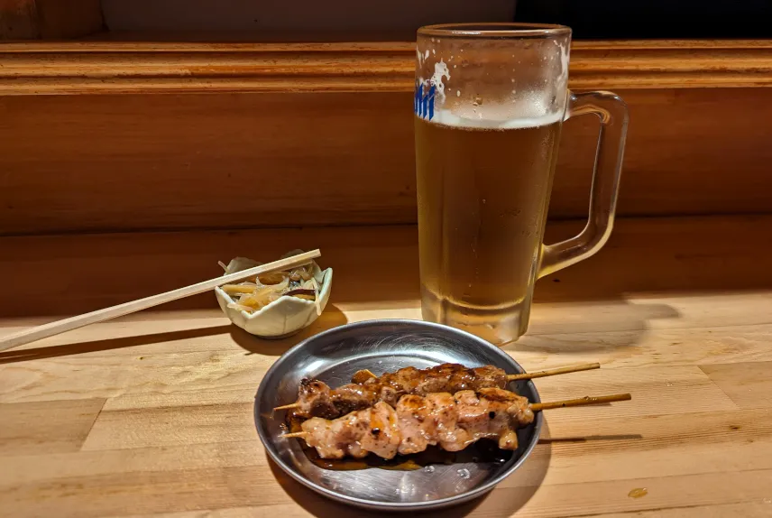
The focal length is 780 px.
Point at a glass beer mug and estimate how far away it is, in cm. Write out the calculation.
Position in the image: (500, 170)
Endpoints: (489, 340), (510, 23)
Span in pixels = √((510 − 489)² + (340 − 23)²) = 318 px
Physical span ≈ 15.9 cm
Depth = focal length × physical span ÷ span in pixels = 780 × 15.9 ÷ 318 = 39.0 cm
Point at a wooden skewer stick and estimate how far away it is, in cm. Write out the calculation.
Position in the image: (536, 407)
Endpoints: (284, 437), (630, 396)
Span in pixels = √((630 − 284)² + (437 − 396)²) = 348 px
Physical span ≈ 15.8 cm
Depth = focal length × physical span ÷ span in pixels = 780 × 15.8 ÷ 348 = 35.4 cm
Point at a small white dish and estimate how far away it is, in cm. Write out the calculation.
Position in the image: (279, 309)
Endpoints: (221, 309), (326, 302)
Span in pixels = √((326 − 221)² + (309 − 302)²) = 105 px
Physical span ≈ 5.7 cm
Depth = focal length × physical span ÷ span in pixels = 780 × 5.7 ÷ 105 = 42.3 cm
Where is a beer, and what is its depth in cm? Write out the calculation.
Position in the image: (483, 217)
Endpoints: (474, 333), (489, 120)
Span in pixels = √((489 − 474)² + (333 − 120)²) = 214 px
Physical span ≈ 11.0 cm
Depth = focal length × physical span ÷ span in pixels = 780 × 11.0 ÷ 214 = 40.1 cm
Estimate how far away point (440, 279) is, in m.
0.43
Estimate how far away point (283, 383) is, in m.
0.39
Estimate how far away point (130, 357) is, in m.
0.42
